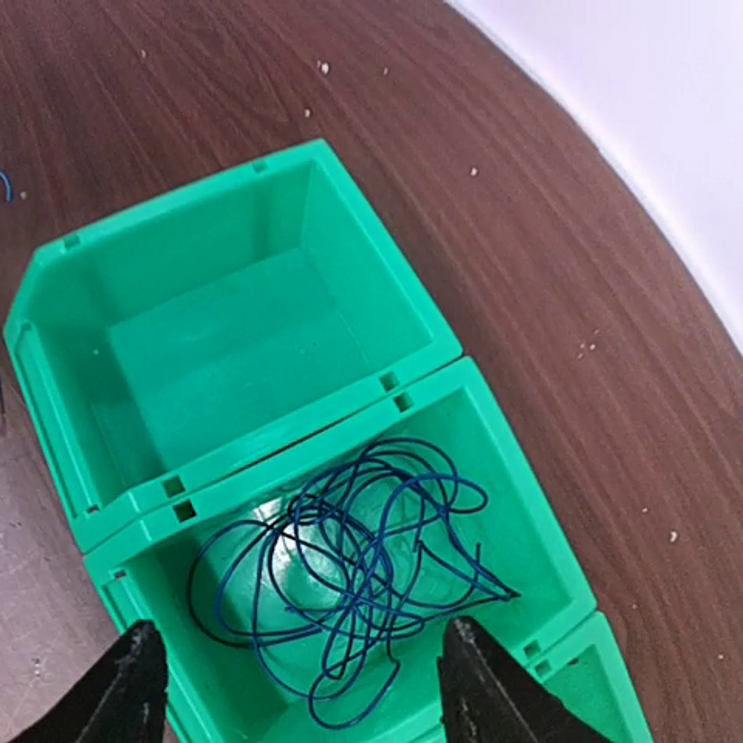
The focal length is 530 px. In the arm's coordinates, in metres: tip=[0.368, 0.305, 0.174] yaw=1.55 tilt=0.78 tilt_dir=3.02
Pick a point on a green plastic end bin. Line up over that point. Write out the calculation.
Green plastic end bin: at (223, 318)
Spot straight below the gripper: (272, 594)
Gap right in the picture ≈ -0.027 m
Gap up in the picture ≈ 0.143 m
Picture right, in the arm's axes = (cos(yaw), sin(yaw)) = (cos(1.55), sin(1.55)) = (0.021, 1.000)
Picture up, in the arm's axes = (-sin(yaw), cos(yaw)) = (-1.000, 0.021)
Move = gap right × picture right + gap up × picture up = -0.027 × (0.021, 1.000) + 0.143 × (-1.000, 0.021) = (-0.144, -0.024) m
Goal = tip + move = (0.368, 0.305) + (-0.144, -0.024) = (0.224, 0.281) m
Length of the move = √((-0.144)² + (-0.024)²) = 0.146 m
Lined up already (within 0.02 m)? 0.146 ≥ 0.02, so no
